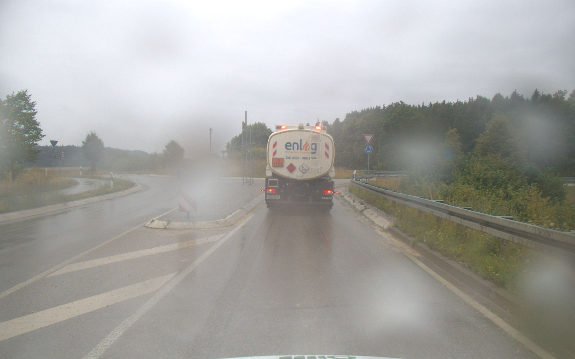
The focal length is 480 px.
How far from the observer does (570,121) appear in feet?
227

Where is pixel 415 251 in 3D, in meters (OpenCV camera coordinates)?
(2.51, 1.44, 9.82)

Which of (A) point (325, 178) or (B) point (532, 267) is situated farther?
(A) point (325, 178)

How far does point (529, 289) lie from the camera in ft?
18.9

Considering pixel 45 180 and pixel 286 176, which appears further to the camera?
pixel 45 180

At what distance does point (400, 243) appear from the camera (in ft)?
36.0

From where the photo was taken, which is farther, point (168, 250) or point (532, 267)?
point (168, 250)

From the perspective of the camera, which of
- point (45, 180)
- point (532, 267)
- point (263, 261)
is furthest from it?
point (45, 180)

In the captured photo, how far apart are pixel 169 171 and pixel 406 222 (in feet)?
21.7

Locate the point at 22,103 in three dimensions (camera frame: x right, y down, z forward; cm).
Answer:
(-1886, -484, 3375)

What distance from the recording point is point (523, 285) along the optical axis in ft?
19.3

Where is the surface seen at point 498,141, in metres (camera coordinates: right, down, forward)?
(18.12, -2.94, 42.55)

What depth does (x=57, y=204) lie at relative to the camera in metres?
20.2

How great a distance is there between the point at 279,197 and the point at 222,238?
353cm

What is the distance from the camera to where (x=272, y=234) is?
1667 centimetres

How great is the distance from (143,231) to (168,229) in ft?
2.17

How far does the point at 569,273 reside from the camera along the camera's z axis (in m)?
5.79

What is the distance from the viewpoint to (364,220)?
16264 mm

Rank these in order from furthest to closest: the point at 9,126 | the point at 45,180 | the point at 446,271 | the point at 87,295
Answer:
the point at 9,126
the point at 45,180
the point at 446,271
the point at 87,295

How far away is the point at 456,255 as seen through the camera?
821 centimetres

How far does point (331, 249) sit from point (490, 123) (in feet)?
107

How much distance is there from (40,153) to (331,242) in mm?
26923

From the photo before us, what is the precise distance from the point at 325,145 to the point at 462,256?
9.27 meters
